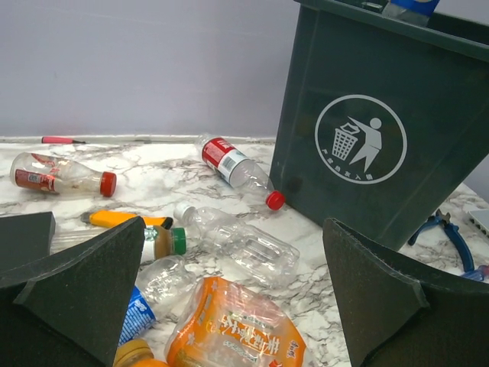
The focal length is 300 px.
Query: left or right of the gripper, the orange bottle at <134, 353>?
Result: Left
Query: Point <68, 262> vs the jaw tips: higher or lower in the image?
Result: Lower
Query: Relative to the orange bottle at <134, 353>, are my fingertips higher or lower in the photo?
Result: Higher
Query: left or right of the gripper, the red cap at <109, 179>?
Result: Left
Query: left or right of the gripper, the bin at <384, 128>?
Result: Right
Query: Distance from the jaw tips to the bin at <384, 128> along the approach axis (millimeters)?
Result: About 224 millimeters
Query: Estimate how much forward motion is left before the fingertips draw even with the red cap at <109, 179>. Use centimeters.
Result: About 25.2 centimeters
